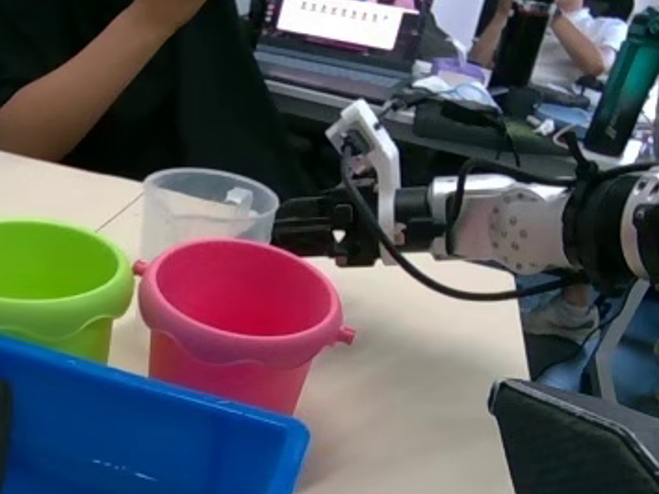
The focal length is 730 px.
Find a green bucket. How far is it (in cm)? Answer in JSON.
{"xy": [51, 285], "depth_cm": 44.8}
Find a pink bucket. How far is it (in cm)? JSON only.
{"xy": [240, 314], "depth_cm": 45.2}
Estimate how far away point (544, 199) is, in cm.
46.5
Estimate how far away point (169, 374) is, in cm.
38.5
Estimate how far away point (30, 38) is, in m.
0.880
